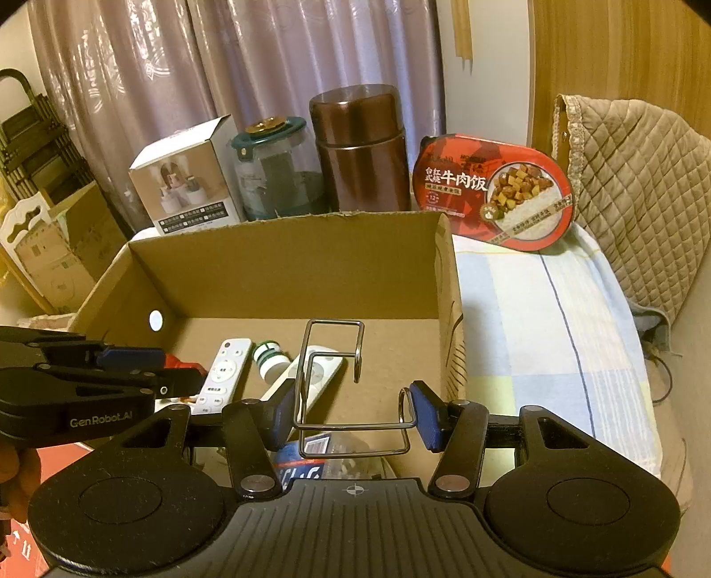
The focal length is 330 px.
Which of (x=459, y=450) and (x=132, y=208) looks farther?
(x=132, y=208)

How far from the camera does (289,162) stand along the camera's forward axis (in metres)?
0.380

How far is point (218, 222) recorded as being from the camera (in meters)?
0.424

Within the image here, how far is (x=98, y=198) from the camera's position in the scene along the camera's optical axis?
0.866 m

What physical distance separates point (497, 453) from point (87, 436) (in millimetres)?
252

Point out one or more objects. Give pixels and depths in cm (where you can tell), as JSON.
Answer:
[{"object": "checked cloth", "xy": [533, 311], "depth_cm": 31.6}, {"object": "bent wire rack", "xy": [333, 329]}, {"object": "quilted cover", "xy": [636, 200]}]

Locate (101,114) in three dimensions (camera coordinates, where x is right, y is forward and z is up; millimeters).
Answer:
(-1213, 1031, 924)

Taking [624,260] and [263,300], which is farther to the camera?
[624,260]

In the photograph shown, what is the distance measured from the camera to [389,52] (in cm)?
92.5

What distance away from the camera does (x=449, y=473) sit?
0.061 m

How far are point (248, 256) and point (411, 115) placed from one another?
3.737 feet

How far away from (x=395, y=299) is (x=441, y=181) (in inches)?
7.11

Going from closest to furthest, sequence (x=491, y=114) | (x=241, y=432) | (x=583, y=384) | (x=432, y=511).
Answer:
1. (x=432, y=511)
2. (x=241, y=432)
3. (x=583, y=384)
4. (x=491, y=114)

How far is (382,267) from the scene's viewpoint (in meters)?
0.287

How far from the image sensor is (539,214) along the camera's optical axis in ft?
1.108

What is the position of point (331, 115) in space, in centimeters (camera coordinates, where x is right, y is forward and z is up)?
(-2.7, 32.8, 21.5)

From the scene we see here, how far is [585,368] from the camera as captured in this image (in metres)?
0.261

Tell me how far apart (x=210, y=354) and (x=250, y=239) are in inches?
5.78
